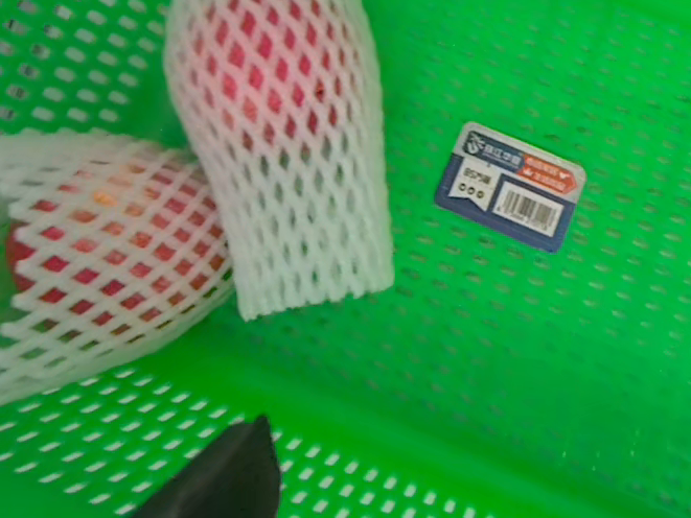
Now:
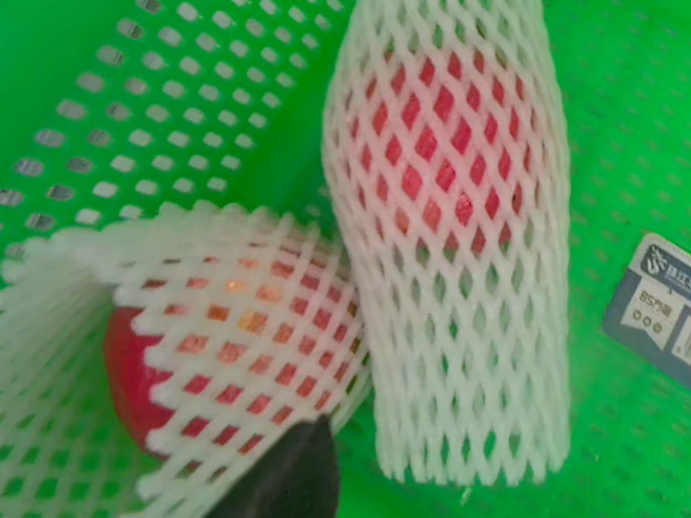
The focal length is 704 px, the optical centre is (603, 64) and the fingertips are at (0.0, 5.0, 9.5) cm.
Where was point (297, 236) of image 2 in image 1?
[155, 150]
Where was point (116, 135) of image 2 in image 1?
out of view
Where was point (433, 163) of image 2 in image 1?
[245, 69]
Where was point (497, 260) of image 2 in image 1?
[307, 139]
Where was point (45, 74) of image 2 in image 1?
out of view
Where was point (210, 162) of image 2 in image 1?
[88, 114]
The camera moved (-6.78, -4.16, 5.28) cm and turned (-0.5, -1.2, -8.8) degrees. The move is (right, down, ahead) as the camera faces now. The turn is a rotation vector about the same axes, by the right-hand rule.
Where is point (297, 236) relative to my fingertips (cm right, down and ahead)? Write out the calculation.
In image 1: (155, 150)
Lens distortion: small
With the camera's turn undone = (155, 150) rotated by (0.5, 1.2, 8.8) degrees = (168, 75)
Disparity in y = 75 - 236 = -161 px
Pixels from centre = 75 - 64 = 11 px
Depth = (focal length * move down - pixels from centre * move ahead) / disparity = (704 * (-4.16) - 11 * 5.28) / (-161) = (-2928.64 - 58.08) / (-161) = -2986.72 / (-161) = 18.6 cm
Right of the camera: about -8.1 cm
Down from the camera: about 4.3 cm
From the fingertips = (right, down, depth) - fingertips = (-8.1, 4.3, 18.6) - (0.0, 5.0, 9.5) = (-8.1, -0.7, 9.1) cm
Between the fingers? no
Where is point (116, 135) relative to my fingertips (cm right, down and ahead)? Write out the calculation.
In image 1: out of view, so can't triangulate
Depth by eye: about 18.1 cm
Right of the camera = (x - centre x) * depth / focal length = (116 - 603) * 18.1 / 704 = -12.5 cm
Down from the camera = (y - centre y) * depth / focal length = (135 - 64) * 18.1 / 704 = 1.8 cm
From the fingertips = (right, down, depth) - fingertips = (-12.5, 1.8, 18.1) - (0.0, 5.0, 9.5) = (-12.5, -3.2, 8.6) cm
Between the fingers? no
